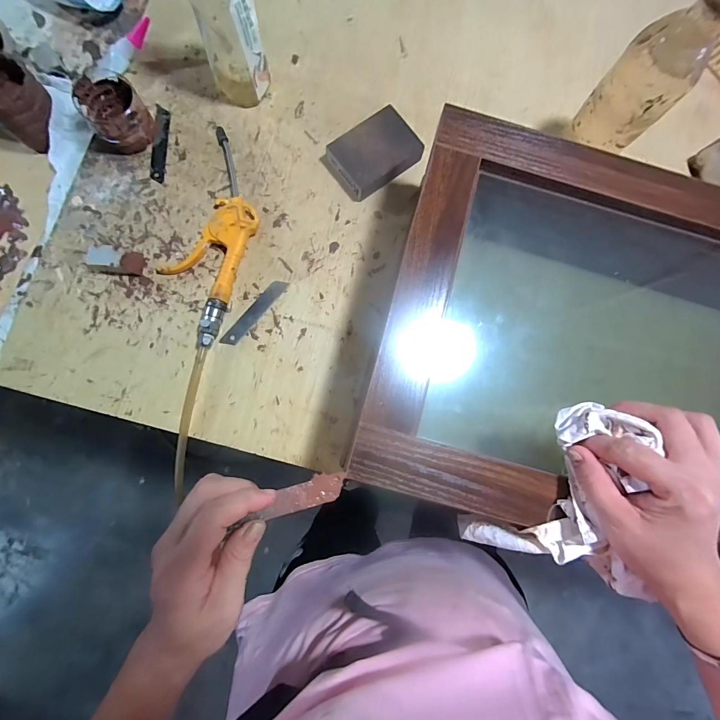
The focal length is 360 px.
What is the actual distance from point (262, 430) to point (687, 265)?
478 mm

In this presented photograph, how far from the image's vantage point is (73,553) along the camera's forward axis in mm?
1228

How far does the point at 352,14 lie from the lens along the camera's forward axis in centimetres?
47.7

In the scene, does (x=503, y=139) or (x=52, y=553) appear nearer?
(x=503, y=139)

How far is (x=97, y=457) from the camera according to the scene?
1.209 m

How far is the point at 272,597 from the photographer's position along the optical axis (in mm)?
461

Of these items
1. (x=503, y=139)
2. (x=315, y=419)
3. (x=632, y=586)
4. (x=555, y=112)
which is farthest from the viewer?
(x=555, y=112)

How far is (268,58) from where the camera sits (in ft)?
1.515

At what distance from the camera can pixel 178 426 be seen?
396 millimetres

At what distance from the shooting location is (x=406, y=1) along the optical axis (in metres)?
0.486

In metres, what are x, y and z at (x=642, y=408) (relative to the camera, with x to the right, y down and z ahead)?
(0.210, 0.036, 0.266)

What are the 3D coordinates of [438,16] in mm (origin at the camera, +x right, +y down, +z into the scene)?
(108, -469, 488)

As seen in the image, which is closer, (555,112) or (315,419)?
(315,419)

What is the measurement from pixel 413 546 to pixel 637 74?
1.806 ft

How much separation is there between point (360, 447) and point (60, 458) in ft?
4.467

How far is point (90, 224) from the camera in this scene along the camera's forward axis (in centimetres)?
41.7

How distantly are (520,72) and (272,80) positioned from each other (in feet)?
1.096

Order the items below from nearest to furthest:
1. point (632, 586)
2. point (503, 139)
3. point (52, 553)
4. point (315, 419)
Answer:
point (632, 586)
point (503, 139)
point (315, 419)
point (52, 553)

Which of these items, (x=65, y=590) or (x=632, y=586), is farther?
(x=65, y=590)

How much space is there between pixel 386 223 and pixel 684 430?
0.348 m

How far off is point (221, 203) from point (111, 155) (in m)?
0.148

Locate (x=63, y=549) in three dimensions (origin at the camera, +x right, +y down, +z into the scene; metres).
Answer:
(-1.004, 0.642, 1.210)

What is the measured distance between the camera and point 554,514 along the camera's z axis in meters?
0.283
